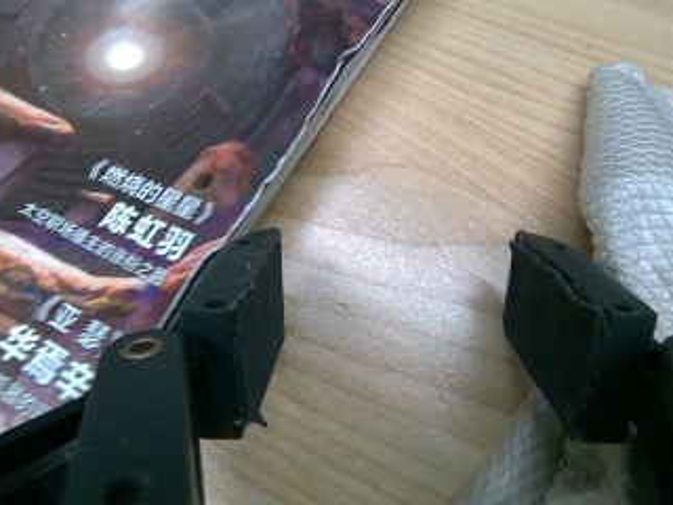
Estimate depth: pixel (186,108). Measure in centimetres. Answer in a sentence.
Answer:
In this image, the depth of pixel (186,108) is roughly 12.7 cm.
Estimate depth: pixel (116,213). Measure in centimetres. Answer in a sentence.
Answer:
In this image, the depth of pixel (116,213) is roughly 11.4 cm.
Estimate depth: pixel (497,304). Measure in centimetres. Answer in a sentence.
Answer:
In this image, the depth of pixel (497,304) is roughly 10.9 cm.
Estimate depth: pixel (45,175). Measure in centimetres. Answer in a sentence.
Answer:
In this image, the depth of pixel (45,175) is roughly 12.0 cm.
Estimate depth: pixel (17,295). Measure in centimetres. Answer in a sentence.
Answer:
In this image, the depth of pixel (17,295) is roughly 10.7 cm.
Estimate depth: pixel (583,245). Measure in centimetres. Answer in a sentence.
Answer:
In this image, the depth of pixel (583,245) is roughly 11.5 cm.
